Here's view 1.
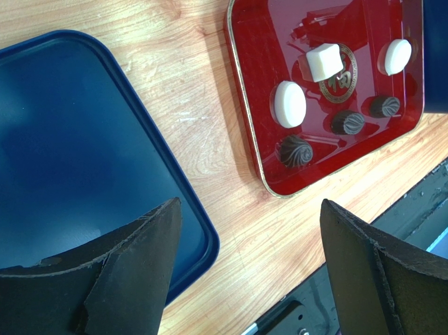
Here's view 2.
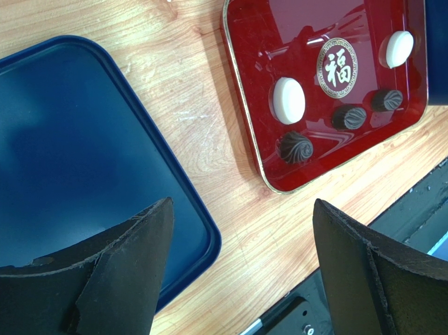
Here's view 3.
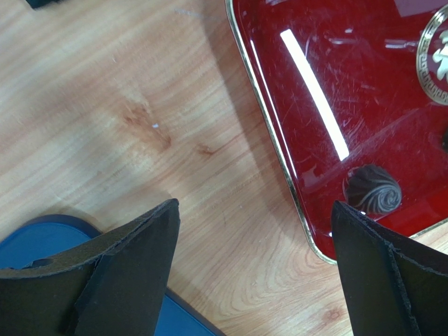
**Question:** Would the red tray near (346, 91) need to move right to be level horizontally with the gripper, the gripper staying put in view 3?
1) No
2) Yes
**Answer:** 1) No

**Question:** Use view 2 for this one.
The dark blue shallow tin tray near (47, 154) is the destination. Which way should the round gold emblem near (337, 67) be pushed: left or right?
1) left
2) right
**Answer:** 1) left

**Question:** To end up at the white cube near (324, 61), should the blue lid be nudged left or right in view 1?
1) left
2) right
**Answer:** 2) right

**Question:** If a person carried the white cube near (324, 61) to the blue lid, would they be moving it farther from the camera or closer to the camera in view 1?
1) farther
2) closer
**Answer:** 2) closer

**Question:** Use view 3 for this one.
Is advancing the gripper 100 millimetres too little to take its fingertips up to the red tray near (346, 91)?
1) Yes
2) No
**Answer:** 2) No

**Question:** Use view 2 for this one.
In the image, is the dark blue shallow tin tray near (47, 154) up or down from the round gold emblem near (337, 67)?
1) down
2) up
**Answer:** 1) down

